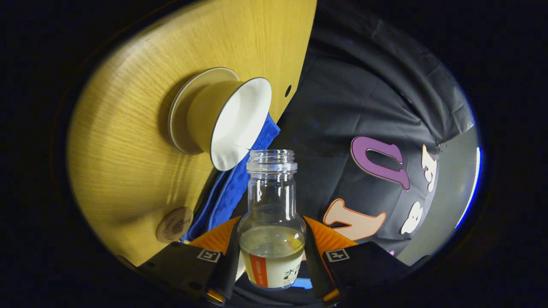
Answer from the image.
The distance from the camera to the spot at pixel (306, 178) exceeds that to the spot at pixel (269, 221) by 40.6 cm.
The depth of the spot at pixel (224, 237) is 8.6 cm.
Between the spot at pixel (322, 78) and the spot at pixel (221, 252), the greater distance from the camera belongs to the spot at pixel (322, 78).
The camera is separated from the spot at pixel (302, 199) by 47.4 cm.
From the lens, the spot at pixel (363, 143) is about 51.3 cm away.
